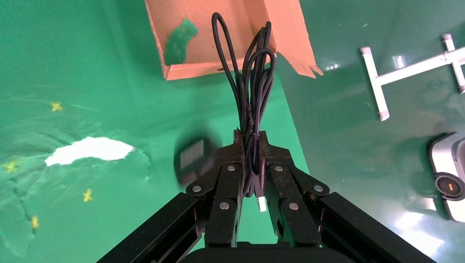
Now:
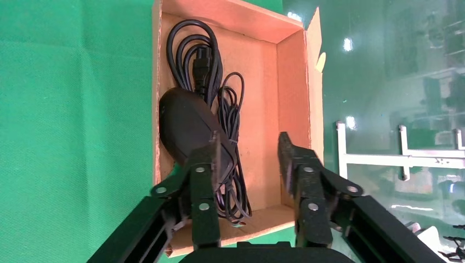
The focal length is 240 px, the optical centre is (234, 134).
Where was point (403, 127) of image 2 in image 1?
[448, 35]
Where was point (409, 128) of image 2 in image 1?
[457, 34]
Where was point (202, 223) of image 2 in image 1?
on the gripper
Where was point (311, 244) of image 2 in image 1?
on the gripper
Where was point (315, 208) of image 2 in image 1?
on the gripper
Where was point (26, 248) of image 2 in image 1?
[99, 84]
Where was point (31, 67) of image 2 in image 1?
out of view
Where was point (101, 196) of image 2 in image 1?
[132, 57]
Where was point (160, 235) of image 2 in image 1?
on the gripper
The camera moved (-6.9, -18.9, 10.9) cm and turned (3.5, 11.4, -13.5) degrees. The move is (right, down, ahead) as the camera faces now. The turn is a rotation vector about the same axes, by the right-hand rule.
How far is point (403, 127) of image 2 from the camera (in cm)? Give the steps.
Match in image 1: (448, 35)
Lens distortion: small
Corrected for the turn = (448, 35) rotated by (-3.5, -11.4, 13.5) degrees = (384, 103)
Shift in y = 103 − 127 = -24 px
Pixels from centre = 103 − 134 = -31 px
Depth = (focal length × move down − pixels from centre × move ahead) / shift = (240 × (-18.9) − (-31) × 10.9) / (-24) = (-4536 − (-337.9)) / (-24) = -4198.1 / (-24) = 174.9 cm
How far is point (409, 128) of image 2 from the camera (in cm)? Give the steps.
Match in image 1: (457, 34)
Lens distortion: small
Corrected for the turn = (457, 34) rotated by (-3.5, -11.4, 13.5) degrees = (391, 104)
Shift in y = 104 − 128 = -24 px
Pixels from centre = 104 − 134 = -30 px
Depth = (focal length × move down − pixels from centre × move ahead) / shift = (240 × (-18.9) − (-30) × 10.9) / (-24) = (-4536 − (-327)) / (-24) = -4209 / (-24) = 175.4 cm
